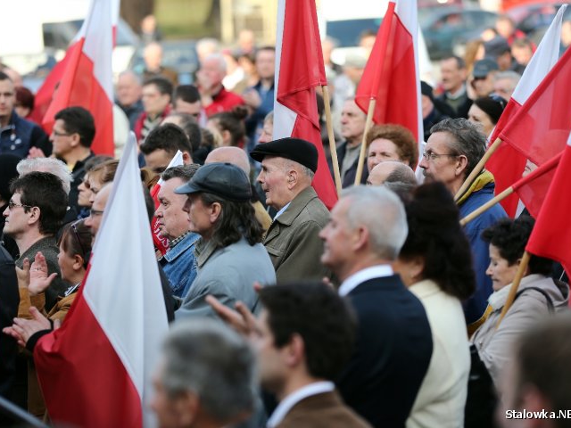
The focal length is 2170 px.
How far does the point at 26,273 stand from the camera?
39.4 ft

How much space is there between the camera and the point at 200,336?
601 centimetres

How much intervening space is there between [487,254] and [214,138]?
331 inches

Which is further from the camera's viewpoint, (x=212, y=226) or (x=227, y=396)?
(x=212, y=226)

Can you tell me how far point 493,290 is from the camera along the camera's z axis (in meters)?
11.5

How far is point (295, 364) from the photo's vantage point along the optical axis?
6.66 meters

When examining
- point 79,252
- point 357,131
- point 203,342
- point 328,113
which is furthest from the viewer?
point 357,131

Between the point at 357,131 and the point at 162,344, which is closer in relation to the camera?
the point at 162,344

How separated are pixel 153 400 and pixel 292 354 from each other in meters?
0.65

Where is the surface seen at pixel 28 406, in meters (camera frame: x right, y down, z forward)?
(-1.33, 1.00, 11.21)

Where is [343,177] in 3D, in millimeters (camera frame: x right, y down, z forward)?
(497, -312, 18706)

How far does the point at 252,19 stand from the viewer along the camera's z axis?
56.2 metres

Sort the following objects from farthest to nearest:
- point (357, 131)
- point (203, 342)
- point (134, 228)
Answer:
1. point (357, 131)
2. point (134, 228)
3. point (203, 342)

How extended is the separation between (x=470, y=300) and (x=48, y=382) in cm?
261

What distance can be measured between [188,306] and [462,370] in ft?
5.93

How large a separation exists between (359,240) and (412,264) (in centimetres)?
86

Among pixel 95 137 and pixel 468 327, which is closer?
pixel 468 327

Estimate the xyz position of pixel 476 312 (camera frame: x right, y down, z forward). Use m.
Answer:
(1.02, 0.53, 11.61)

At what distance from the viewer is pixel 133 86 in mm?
27208

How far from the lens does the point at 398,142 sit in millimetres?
14505

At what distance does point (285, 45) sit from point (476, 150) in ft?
7.52

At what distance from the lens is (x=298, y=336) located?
21.9ft

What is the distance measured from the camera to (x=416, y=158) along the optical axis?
1473cm
